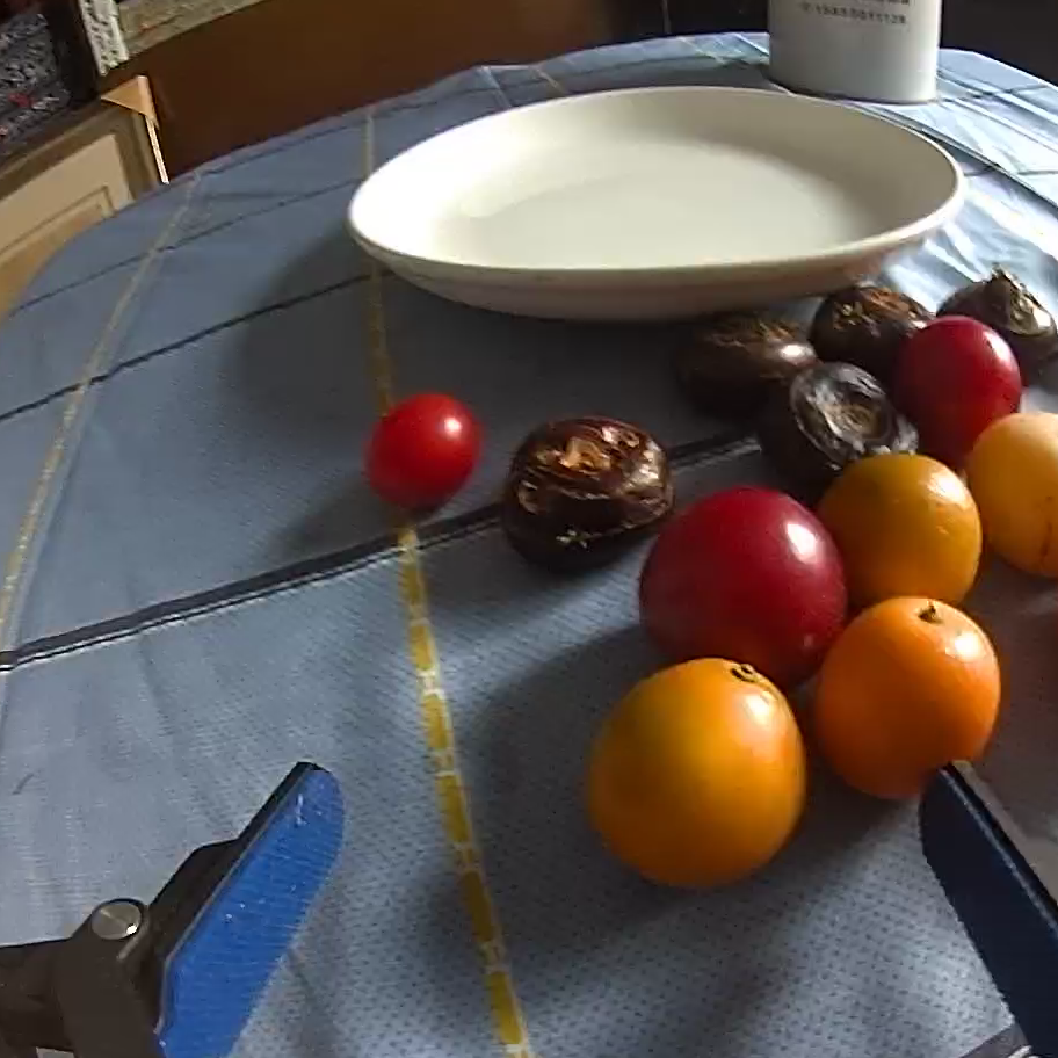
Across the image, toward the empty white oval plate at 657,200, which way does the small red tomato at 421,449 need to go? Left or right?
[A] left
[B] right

B

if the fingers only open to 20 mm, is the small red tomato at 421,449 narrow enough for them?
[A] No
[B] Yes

A

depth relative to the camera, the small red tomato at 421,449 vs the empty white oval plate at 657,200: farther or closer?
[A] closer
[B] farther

A

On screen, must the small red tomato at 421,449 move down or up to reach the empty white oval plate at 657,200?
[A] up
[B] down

A

